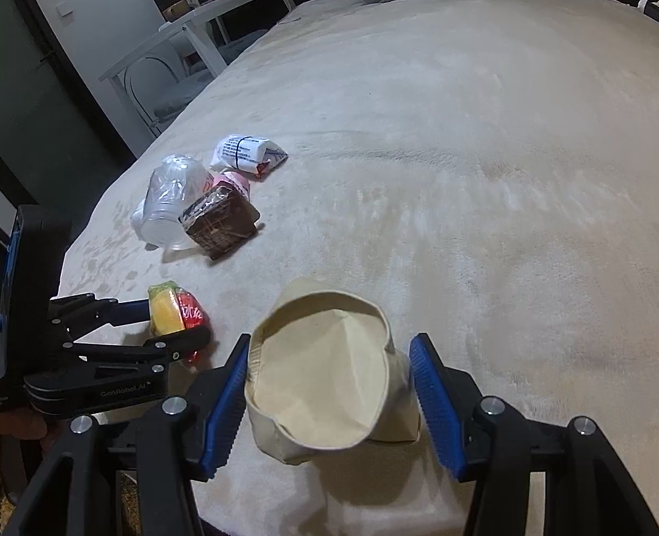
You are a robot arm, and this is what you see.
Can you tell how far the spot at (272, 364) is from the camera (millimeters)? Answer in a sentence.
The spot at (272, 364) has a depth from the camera of 93mm.

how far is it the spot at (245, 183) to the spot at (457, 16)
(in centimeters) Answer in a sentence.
The segment joining the spot at (245, 183) and the spot at (457, 16) has a length of 62.4cm.

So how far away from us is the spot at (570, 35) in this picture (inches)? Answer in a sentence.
The spot at (570, 35) lies at roughly 14.0in from the camera.

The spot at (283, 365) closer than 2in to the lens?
nope

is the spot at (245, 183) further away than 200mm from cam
yep

